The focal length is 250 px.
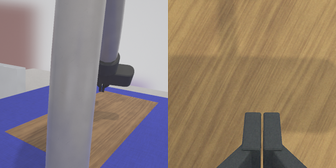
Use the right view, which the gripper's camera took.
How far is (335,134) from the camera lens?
0.713 ft

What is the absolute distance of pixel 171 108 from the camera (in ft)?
0.763

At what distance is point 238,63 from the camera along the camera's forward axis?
23.3 cm

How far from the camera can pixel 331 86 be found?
223mm

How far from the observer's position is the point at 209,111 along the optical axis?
229mm

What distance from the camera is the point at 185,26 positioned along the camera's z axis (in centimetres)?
24.2

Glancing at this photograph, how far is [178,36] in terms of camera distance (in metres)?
0.241

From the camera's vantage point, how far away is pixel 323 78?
0.736 feet

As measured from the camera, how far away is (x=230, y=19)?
239 mm
